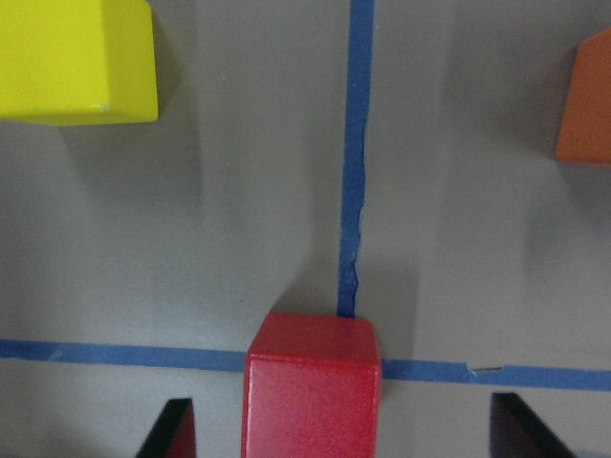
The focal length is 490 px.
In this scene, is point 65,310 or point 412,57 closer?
point 412,57

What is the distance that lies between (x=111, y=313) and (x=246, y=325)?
6.4cm

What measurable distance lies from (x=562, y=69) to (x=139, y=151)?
18.2cm

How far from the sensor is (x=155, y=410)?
0.770 feet

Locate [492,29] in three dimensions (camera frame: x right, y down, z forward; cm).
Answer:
(7.6, -8.1, 19.9)

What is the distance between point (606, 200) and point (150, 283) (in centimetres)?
20.3

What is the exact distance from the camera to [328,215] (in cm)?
21.5

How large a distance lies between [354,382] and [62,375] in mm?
150

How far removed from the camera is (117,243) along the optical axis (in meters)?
0.22

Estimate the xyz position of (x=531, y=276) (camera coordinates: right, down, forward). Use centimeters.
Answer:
(9.8, 2.1, 21.2)

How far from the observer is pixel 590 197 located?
20.6 cm

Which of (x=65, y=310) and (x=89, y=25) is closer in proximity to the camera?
(x=89, y=25)

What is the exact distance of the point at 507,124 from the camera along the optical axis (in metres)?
0.20

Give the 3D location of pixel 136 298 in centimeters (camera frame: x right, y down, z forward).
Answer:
(-7.9, 3.2, 22.7)

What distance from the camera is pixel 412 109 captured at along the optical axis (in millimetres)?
206

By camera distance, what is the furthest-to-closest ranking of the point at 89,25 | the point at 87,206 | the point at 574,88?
the point at 87,206, the point at 574,88, the point at 89,25

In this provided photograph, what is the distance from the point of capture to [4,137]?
0.22 m

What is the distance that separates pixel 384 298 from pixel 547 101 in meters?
0.11

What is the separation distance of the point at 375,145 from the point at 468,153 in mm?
39

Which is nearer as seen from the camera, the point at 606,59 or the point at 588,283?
the point at 606,59

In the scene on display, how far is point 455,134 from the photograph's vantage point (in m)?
0.21

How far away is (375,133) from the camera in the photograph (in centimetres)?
20.8

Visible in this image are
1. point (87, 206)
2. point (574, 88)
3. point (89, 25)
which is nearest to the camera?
point (89, 25)
